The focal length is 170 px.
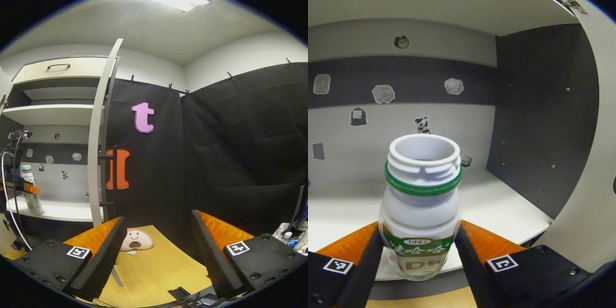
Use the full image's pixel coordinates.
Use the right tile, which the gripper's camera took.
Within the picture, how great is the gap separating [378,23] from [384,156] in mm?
344

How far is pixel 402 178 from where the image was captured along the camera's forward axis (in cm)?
7.3

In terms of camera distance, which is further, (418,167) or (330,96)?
(330,96)

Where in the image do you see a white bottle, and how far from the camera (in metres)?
(421,199), 0.078 metres

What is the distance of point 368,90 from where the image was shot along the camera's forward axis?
26.4 cm

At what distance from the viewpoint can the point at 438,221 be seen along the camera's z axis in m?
0.09

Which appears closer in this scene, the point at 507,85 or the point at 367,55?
the point at 367,55

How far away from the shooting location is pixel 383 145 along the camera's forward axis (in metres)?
0.33

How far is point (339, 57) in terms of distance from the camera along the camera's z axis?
203 millimetres

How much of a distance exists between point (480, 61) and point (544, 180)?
337mm

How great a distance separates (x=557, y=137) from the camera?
274 millimetres

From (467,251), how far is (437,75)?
0.35m

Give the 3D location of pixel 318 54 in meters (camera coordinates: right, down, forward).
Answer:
(-0.267, -0.228, 0.173)

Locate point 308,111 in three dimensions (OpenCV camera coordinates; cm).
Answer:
(-30.2, -9.5, 21.5)

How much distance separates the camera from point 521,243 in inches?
9.20

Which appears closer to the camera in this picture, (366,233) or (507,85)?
(366,233)

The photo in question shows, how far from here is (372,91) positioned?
0.882ft

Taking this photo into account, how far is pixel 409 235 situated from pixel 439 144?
64 millimetres
